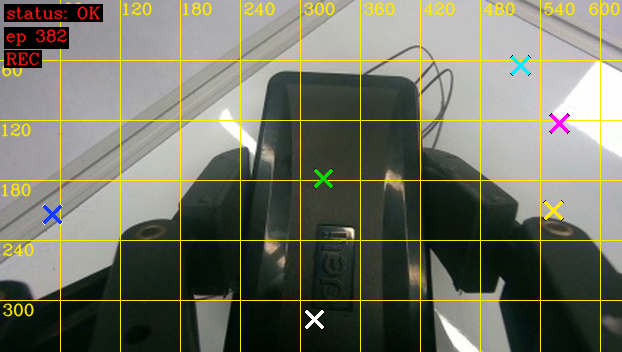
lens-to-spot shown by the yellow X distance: 11.7 cm
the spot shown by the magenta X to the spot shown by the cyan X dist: 3.3 cm
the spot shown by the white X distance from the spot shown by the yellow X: 10.2 cm
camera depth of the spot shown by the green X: 8.4 cm
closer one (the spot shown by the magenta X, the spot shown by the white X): the spot shown by the white X
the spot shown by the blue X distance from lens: 12.5 cm
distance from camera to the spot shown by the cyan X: 14.5 cm
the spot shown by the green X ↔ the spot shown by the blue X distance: 11.4 cm
